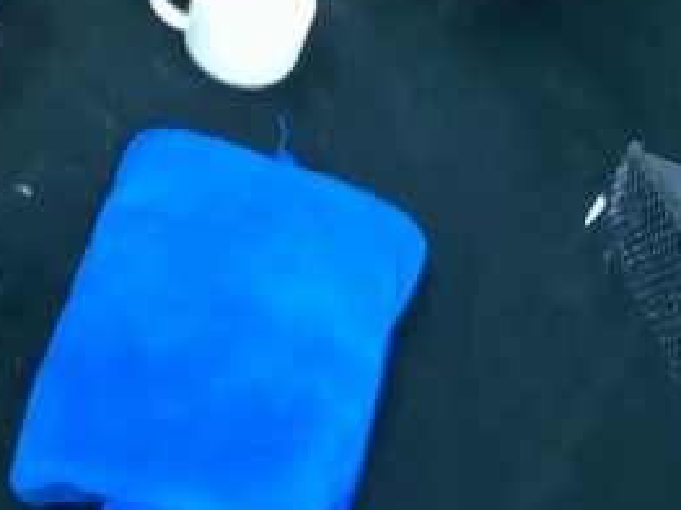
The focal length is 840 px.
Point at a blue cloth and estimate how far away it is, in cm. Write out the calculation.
Pixel: (229, 350)
Edge pixels: (69, 303), (376, 395)
Span in the image = sqrt((376 - 69)**2 + (395 - 303)**2) = 320 px
Real span ~ 11.4 cm
Depth = focal length * real span / span in the image = 840 * 11.4 / 320 = 29.9 cm
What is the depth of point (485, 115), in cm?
41.6
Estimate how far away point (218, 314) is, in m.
0.296
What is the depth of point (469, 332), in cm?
34.9
